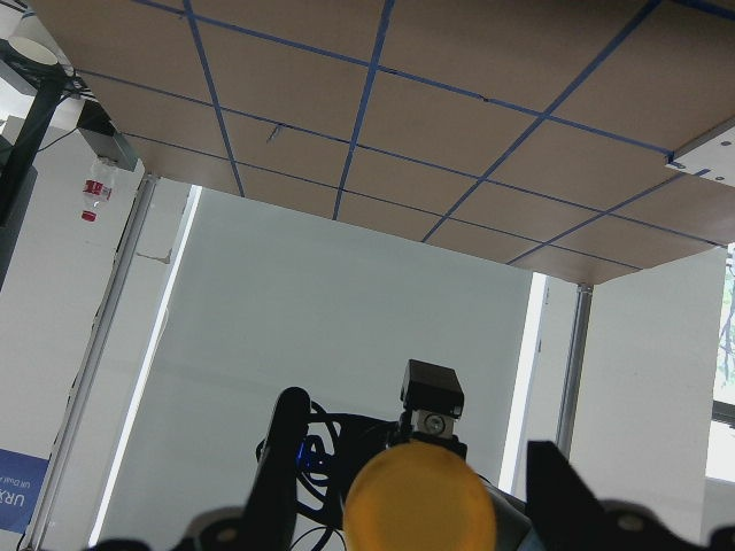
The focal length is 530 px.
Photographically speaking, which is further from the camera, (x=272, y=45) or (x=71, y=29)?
(x=71, y=29)

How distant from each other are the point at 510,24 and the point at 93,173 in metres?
1.12

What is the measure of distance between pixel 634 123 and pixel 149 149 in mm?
957

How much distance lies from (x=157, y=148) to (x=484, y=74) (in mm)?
780

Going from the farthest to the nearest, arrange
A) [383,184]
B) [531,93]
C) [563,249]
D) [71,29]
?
[563,249] > [383,184] > [71,29] > [531,93]

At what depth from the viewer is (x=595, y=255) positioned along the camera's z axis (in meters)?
1.21

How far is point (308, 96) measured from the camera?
0.81 meters

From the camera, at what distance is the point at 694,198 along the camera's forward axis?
85.2 cm

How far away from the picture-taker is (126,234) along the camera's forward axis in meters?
1.27

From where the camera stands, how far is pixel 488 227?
1.19m

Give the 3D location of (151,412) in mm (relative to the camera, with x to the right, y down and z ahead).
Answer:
(-935, 586, 2281)

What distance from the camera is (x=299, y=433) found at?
339mm

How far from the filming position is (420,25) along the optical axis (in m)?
0.60

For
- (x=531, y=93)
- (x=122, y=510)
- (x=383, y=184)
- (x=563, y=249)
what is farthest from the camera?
(x=122, y=510)

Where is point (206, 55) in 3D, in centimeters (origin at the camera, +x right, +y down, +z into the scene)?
(-23.1, -31.1, 75.4)

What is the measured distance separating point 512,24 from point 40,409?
239.2 cm

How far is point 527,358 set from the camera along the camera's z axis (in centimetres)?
246.0

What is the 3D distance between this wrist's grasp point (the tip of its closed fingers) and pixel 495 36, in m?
0.55

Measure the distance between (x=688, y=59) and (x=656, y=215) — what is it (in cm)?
43.8

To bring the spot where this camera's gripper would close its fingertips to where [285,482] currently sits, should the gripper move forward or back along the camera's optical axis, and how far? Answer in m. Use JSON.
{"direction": "back", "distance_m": 0.026}

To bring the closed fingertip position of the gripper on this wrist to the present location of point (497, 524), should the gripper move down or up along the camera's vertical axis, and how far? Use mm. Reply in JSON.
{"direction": "down", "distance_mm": 142}

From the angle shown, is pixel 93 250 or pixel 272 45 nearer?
pixel 272 45

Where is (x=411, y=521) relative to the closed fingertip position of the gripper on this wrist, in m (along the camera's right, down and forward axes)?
(0.001, 0.019, 0.007)

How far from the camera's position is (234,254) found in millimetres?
2402

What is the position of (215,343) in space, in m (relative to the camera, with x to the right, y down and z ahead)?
(-0.678, 0.299, 2.343)

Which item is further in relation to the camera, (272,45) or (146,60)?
(146,60)

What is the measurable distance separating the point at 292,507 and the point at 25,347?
2.55 meters
